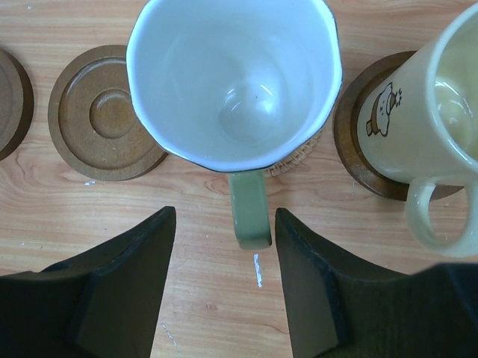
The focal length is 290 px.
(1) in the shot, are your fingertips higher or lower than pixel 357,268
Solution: higher
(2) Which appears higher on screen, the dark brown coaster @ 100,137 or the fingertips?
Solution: the dark brown coaster @ 100,137
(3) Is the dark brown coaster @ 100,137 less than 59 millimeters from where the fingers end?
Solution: no
